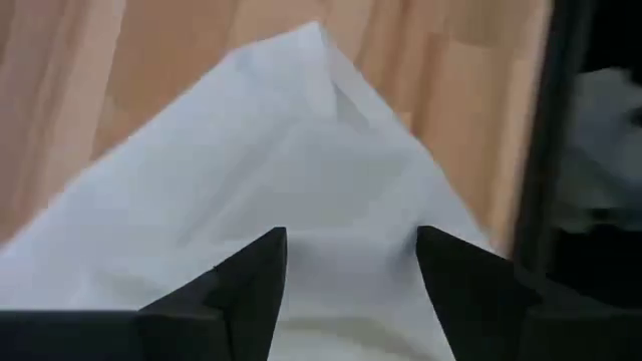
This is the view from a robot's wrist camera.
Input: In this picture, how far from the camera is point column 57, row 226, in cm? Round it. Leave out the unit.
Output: 13
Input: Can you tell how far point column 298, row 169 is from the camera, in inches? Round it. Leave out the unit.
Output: 5
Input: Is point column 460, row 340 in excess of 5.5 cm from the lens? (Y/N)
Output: Y.
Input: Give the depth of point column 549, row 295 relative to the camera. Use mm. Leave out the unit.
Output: 61
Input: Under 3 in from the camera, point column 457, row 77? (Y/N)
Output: N.
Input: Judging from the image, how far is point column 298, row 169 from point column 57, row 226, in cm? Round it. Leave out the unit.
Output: 10
